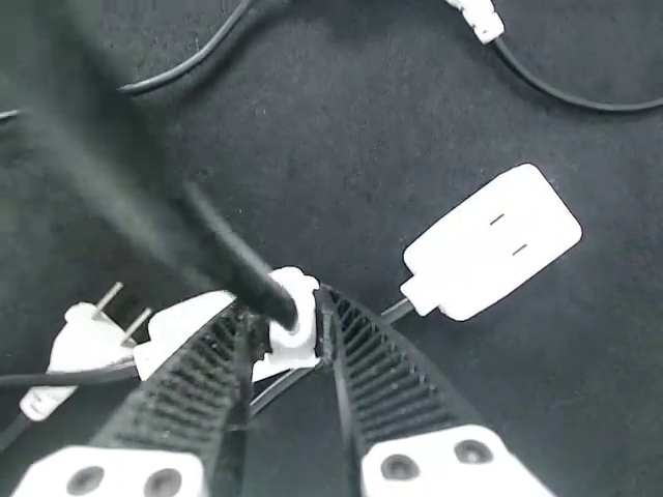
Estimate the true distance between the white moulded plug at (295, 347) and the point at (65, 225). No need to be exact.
About 0.10 m.
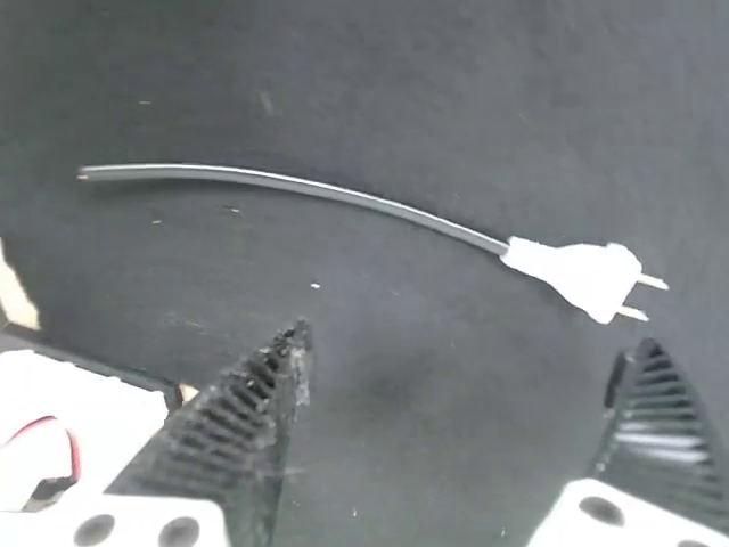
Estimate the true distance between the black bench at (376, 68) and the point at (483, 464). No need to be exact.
About 0.16 m.
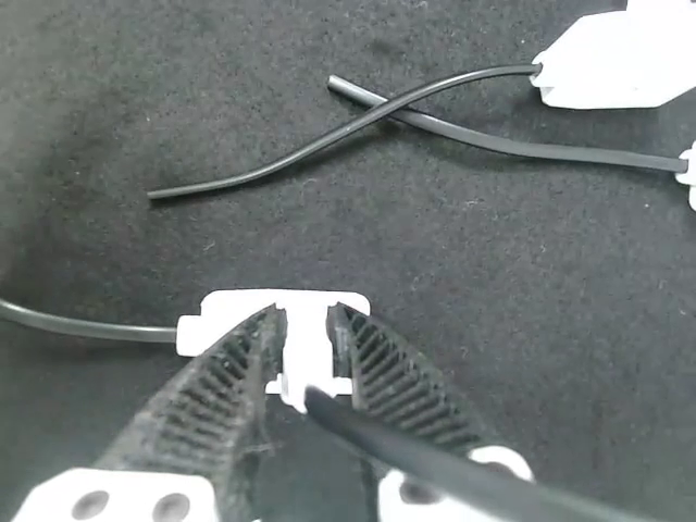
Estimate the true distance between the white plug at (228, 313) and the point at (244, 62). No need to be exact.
About 0.08 m.
